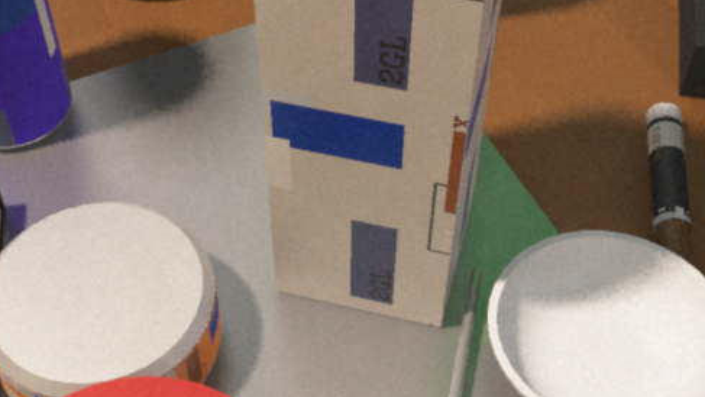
42 cm — is the spot at pixel (311, 25) closer than that to the camera? (yes/no)
=> Yes
53 cm — is the box near (377, 52) closer than that to the camera? (yes/no)
=> Yes
40 cm — is the spot at pixel (618, 167) closer than that to the camera? (yes/no)
=> No
20 cm — is the spot at pixel (540, 0) closer than that to the camera? (yes/no)
=> No
50 cm — is the spot at pixel (433, 100) closer than that to the camera? (yes/no)
=> Yes
